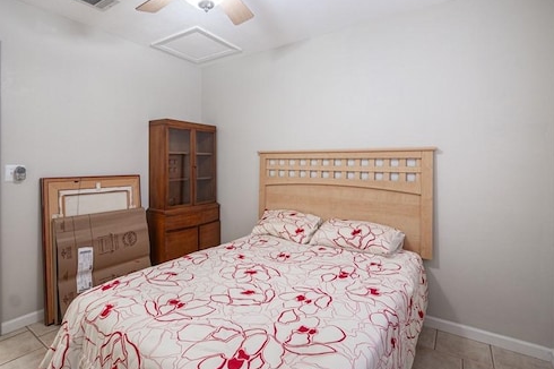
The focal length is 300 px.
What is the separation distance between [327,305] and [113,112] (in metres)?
2.60

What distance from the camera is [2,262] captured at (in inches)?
85.4

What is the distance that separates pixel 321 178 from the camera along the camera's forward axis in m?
2.97

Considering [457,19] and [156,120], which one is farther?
[156,120]

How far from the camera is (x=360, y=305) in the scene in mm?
1559

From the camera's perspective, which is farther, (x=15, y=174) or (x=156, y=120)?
(x=156, y=120)

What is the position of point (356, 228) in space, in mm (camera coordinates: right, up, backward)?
(626, -340, -2518)

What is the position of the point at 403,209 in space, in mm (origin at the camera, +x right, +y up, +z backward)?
(1018, -198, -2592)

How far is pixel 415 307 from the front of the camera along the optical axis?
78.2 inches

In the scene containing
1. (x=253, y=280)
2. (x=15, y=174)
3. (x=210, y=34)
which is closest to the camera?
(x=253, y=280)

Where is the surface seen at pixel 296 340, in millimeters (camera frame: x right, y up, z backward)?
(70, -610, -1244)

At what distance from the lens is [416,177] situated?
2539mm

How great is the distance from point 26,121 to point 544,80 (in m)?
3.79

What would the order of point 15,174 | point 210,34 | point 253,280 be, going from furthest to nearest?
point 210,34
point 15,174
point 253,280

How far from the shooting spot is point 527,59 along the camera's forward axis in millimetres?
2164

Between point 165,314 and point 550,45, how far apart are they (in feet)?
9.37

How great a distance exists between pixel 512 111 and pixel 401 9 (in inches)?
44.8

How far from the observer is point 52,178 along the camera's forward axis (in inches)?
93.2

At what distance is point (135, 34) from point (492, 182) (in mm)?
3323

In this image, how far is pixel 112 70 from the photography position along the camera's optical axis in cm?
277

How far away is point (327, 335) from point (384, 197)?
5.37 feet

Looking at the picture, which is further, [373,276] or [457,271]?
[457,271]

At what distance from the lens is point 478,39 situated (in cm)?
230
